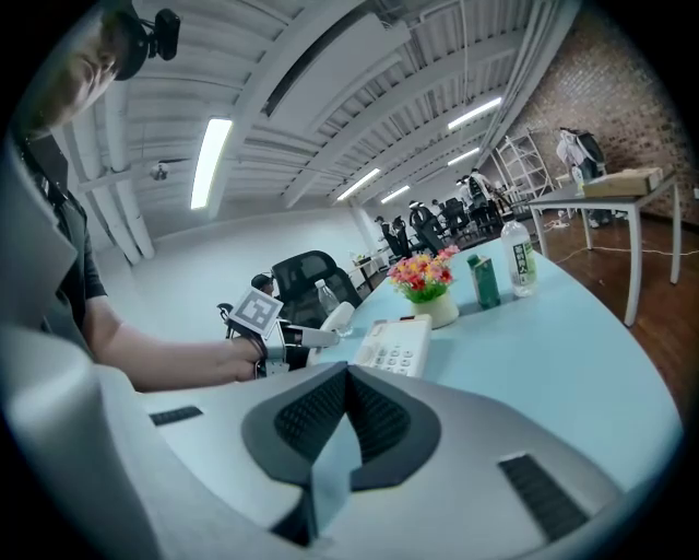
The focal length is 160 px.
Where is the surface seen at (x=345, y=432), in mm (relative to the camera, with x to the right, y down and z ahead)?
(-6, 260, 219)

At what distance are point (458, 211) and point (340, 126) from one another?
330.8cm

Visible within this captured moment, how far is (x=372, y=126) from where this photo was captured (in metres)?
2.021

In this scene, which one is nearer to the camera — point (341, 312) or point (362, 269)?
point (341, 312)

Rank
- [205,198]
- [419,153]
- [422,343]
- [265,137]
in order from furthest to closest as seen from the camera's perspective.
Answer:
[419,153], [265,137], [205,198], [422,343]

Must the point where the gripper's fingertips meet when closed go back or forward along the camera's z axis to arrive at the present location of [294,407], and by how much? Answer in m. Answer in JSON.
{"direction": "back", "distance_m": 0.046}

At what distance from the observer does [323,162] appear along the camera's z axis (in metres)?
2.573

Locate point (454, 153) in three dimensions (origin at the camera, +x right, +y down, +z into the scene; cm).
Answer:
(320.6, -379.7, 380.6)

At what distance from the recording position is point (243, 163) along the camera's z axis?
199.4 cm

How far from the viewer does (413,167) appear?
13.119 feet

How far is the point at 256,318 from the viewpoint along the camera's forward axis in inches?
8.96

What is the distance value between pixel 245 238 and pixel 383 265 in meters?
3.503

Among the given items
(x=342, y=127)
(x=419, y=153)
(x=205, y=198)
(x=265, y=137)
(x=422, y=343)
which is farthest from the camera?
(x=419, y=153)

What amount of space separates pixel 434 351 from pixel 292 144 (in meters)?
3.111

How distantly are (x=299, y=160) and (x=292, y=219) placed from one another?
1300 millimetres

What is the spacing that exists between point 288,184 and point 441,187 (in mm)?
4267

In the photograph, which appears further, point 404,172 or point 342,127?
point 404,172

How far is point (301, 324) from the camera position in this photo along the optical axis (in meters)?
0.631

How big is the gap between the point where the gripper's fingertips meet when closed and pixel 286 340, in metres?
0.175

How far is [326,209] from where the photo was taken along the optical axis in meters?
4.275

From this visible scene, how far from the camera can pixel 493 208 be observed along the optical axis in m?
2.620

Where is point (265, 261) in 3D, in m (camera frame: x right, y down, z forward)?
(-1.554, -0.306, 2.870)

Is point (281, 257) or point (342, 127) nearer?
point (342, 127)

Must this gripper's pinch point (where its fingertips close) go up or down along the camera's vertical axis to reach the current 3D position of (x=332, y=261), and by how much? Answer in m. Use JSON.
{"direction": "up", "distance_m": 0.137}

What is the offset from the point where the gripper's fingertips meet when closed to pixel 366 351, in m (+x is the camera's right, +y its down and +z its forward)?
(0.045, 0.110, 0.242)

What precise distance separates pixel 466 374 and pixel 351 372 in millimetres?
247

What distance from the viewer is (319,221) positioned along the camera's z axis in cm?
401.1
